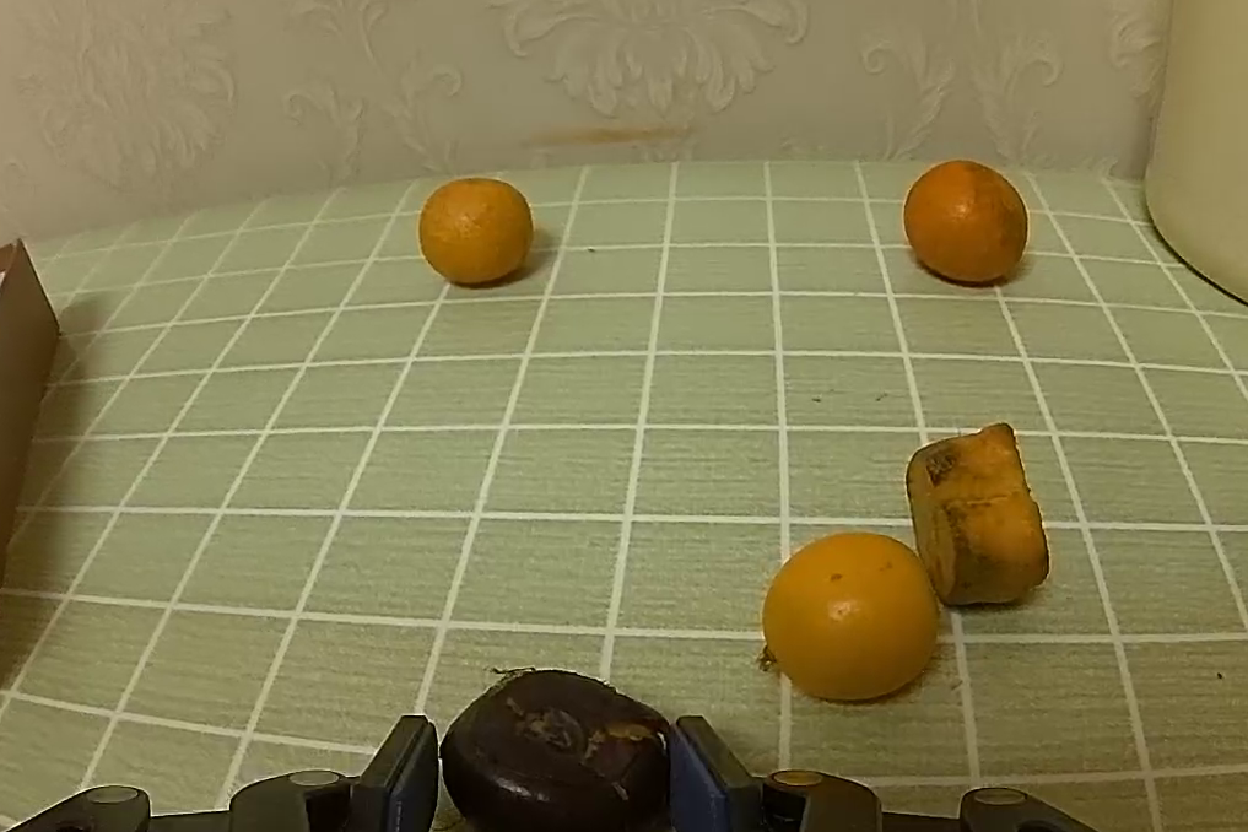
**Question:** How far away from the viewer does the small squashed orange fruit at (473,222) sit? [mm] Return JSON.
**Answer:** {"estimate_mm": 294}

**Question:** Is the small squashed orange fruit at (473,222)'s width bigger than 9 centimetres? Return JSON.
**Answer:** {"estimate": false}

